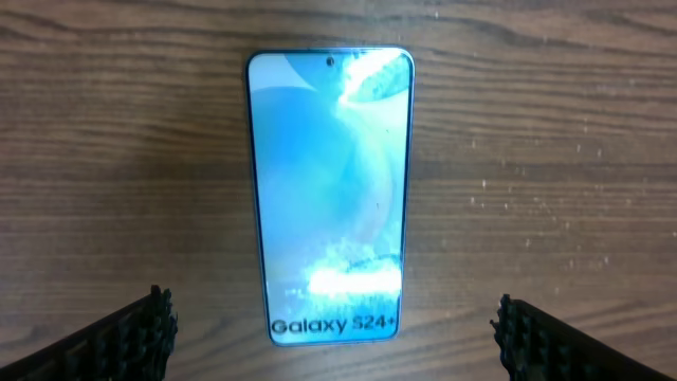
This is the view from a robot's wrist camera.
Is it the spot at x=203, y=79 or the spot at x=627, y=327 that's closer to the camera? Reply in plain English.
The spot at x=203, y=79 is nearer.
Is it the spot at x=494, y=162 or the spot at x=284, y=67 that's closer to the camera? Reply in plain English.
The spot at x=284, y=67 is nearer.
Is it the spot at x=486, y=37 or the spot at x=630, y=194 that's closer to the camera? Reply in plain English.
The spot at x=486, y=37 is nearer.
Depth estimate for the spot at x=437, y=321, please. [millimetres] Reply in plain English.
Roughly 212mm.
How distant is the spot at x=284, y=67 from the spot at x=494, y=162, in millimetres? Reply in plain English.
Around 118mm.
